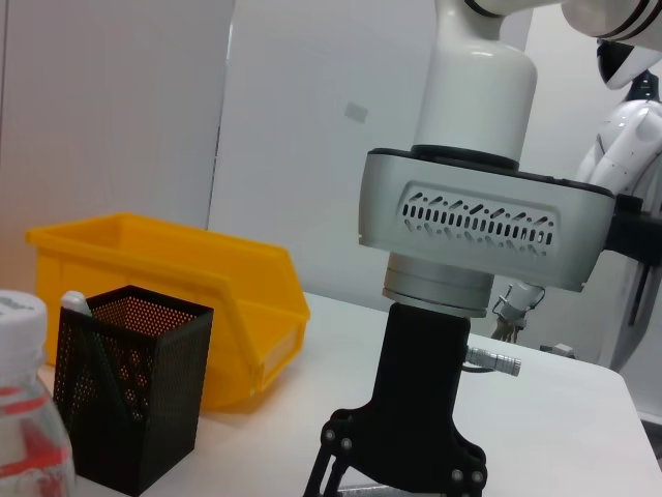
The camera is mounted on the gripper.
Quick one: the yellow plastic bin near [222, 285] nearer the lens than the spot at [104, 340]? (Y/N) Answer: N.
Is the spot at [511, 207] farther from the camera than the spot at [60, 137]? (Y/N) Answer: N.
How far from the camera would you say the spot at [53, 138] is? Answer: Estimated at 24 in.
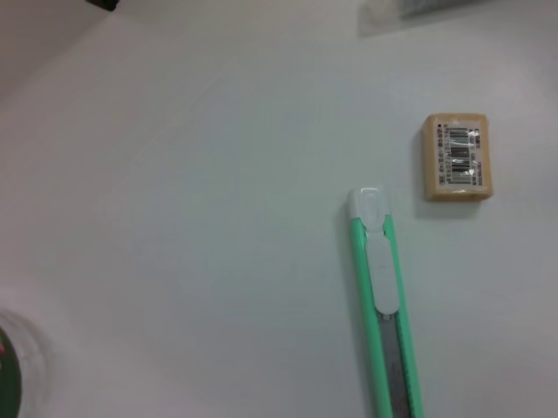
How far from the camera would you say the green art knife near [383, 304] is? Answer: Estimated at 7 in.
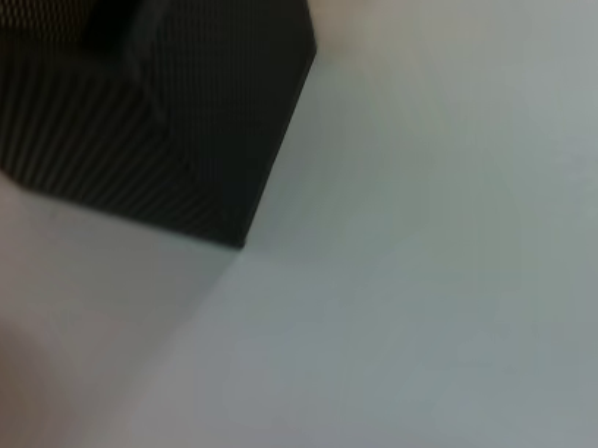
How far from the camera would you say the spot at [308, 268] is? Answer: Estimated at 10 in.
